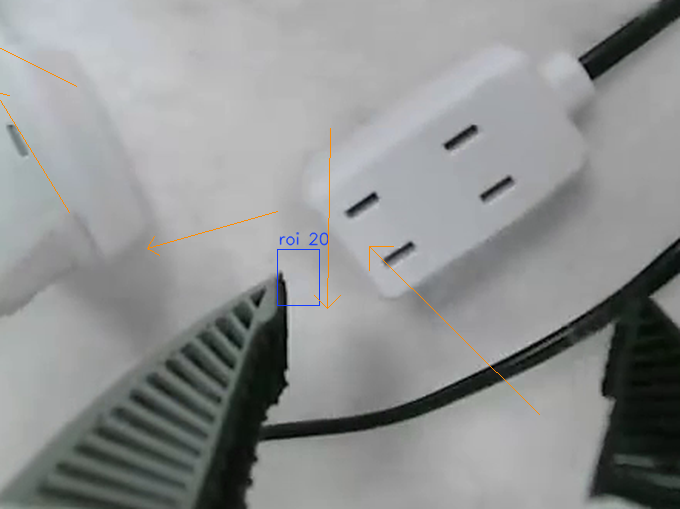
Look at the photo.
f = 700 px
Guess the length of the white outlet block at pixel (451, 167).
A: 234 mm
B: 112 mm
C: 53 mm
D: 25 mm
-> C
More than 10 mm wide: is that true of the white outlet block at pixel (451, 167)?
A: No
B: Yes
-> B
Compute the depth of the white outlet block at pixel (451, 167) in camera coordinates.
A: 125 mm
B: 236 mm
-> A
